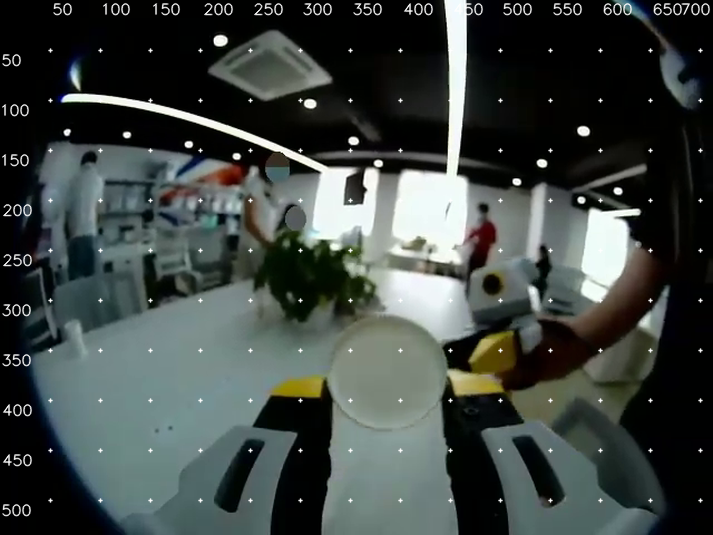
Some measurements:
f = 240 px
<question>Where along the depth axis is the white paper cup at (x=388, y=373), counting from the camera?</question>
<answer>approx. 0.09 m</answer>
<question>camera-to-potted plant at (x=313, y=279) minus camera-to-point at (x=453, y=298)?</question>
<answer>approx. -0.69 m</answer>
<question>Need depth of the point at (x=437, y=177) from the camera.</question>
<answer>approx. 4.92 m</answer>
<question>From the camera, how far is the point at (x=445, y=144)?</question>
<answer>approx. 3.93 m</answer>
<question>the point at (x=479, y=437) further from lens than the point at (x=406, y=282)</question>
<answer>no</answer>
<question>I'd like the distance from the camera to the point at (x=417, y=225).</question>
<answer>approx. 5.13 m</answer>
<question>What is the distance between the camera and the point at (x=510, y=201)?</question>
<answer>approx. 4.55 m</answer>
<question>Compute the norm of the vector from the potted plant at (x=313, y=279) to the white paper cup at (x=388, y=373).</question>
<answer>approx. 0.57 m</answer>
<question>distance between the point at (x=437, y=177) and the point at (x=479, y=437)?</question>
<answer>approx. 5.48 m</answer>
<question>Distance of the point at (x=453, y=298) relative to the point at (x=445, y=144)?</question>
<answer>approx. 3.76 m</answer>
